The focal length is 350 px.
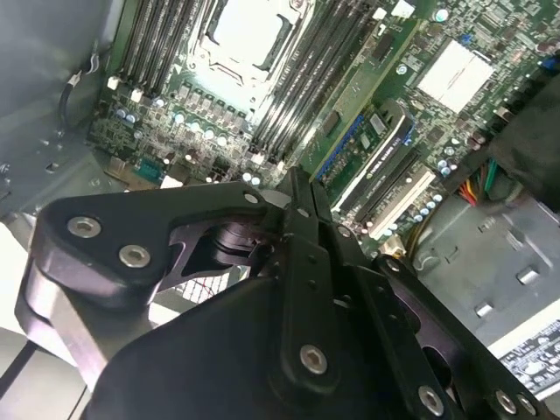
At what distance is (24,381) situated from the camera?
4.468ft

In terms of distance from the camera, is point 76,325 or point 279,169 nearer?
point 76,325

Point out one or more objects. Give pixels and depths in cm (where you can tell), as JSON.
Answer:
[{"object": "green strip", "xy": [351, 100]}, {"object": "processor socket", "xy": [249, 30], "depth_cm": 26.2}]

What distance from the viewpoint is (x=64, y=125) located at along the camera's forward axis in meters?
0.265

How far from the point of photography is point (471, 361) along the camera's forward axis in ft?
0.301

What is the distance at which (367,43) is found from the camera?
0.268 m

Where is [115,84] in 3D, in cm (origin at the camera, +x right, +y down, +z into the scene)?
(-13.2, -10.0, 27.9)

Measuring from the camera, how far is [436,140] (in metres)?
0.307

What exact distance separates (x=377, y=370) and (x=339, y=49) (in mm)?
253

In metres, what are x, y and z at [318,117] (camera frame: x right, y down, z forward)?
(0.034, -0.077, 0.300)

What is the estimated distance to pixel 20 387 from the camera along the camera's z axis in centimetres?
135.7

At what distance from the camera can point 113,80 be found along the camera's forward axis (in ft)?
0.908

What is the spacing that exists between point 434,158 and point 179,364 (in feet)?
1.023

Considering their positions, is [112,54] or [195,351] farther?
[112,54]

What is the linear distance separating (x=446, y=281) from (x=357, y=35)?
0.214m

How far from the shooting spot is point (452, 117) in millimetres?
297

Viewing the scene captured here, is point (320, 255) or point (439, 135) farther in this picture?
point (439, 135)

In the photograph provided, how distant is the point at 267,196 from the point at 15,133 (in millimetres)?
183
